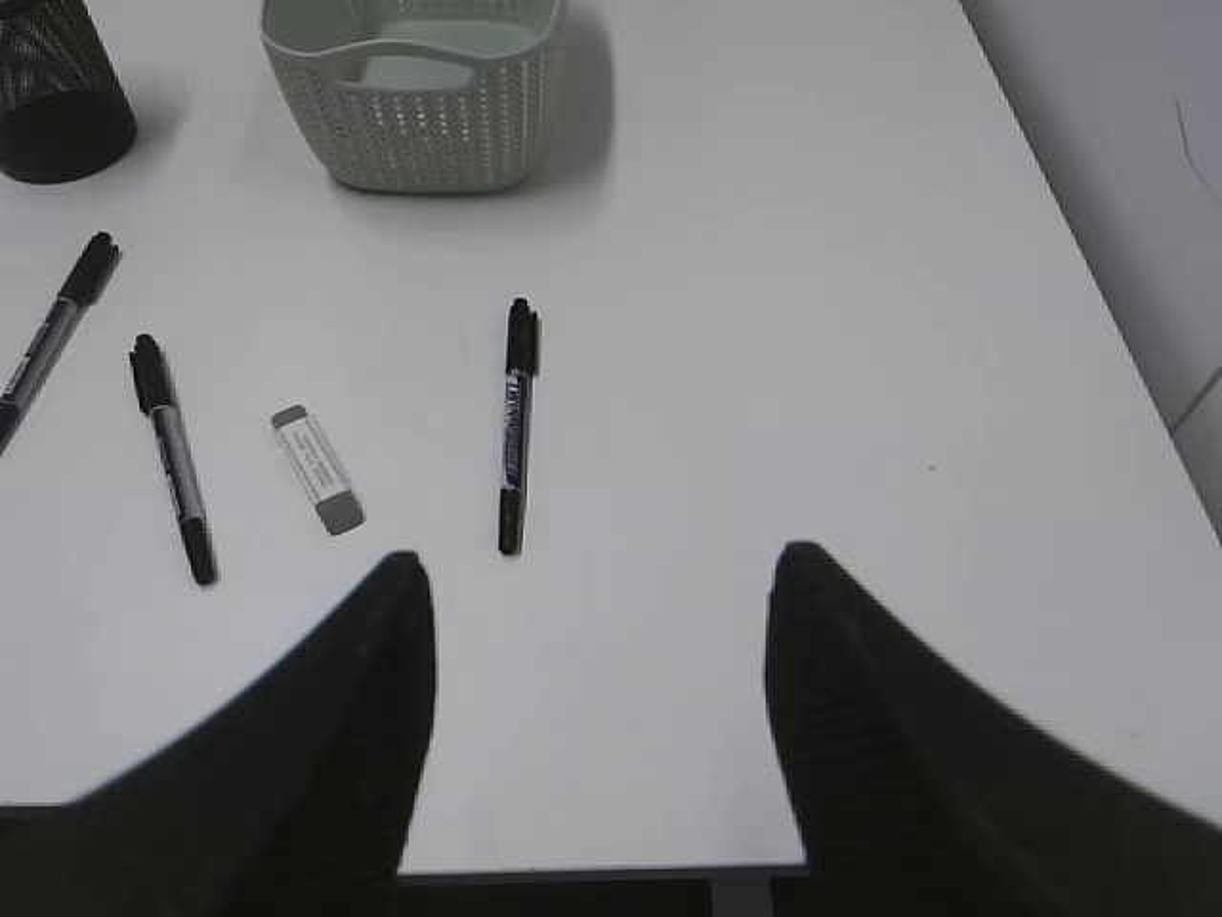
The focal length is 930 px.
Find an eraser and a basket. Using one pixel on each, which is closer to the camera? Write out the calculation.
Eraser: at (316, 469), depth ≈ 38.8 cm
Basket: at (421, 94), depth ≈ 44.9 cm
Depths: 38.8 < 44.9
Closer: eraser
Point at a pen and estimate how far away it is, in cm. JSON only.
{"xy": [514, 425], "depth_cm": 40.8}
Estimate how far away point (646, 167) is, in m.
0.533
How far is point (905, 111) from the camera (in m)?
0.568
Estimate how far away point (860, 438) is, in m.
0.416
